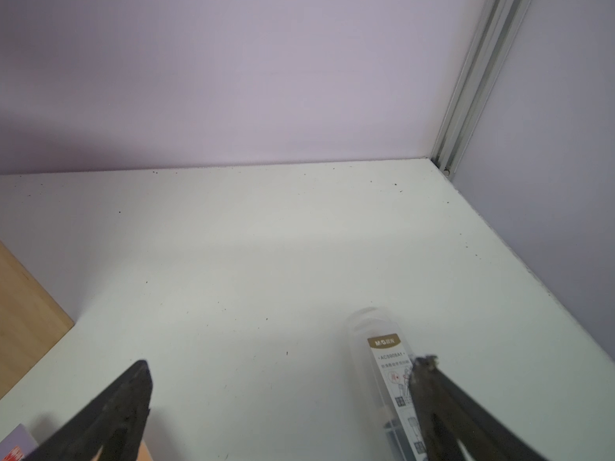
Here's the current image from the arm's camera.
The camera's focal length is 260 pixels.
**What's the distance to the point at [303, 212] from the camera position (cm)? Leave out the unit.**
33.3

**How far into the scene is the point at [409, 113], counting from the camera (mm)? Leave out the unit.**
427

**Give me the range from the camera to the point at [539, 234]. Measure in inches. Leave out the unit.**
12.6

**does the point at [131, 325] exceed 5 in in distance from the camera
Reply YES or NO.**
YES

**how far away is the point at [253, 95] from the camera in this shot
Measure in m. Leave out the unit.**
0.372

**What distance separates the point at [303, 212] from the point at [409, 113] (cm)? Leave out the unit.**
23.9

